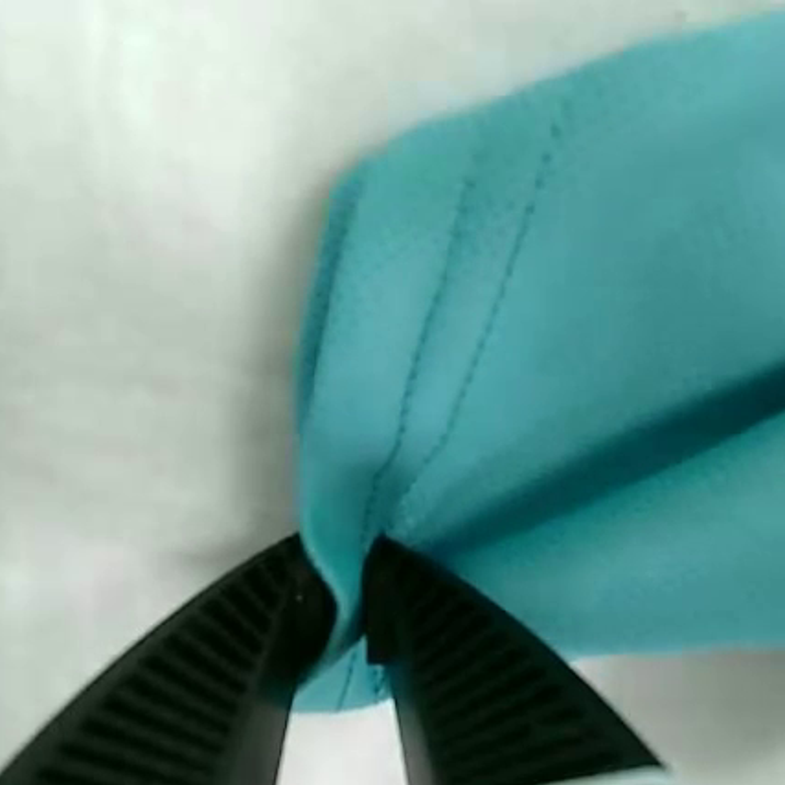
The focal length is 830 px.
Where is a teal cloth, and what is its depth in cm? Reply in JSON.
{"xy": [631, 364], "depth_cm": 10.1}
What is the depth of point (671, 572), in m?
0.11
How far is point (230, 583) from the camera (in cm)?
10.7
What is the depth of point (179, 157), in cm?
9.0
